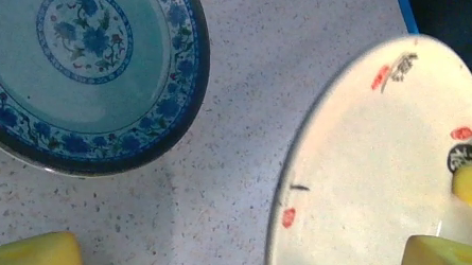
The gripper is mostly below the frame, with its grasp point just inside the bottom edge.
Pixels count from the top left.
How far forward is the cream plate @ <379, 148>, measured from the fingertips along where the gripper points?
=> 8.6 cm
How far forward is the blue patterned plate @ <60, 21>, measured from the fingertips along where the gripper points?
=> 13.6 cm
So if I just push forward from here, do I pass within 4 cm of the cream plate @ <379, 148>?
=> no
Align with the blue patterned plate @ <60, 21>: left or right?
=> left
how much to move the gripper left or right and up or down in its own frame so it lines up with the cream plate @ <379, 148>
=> right: 6.0 cm, down: 2.6 cm
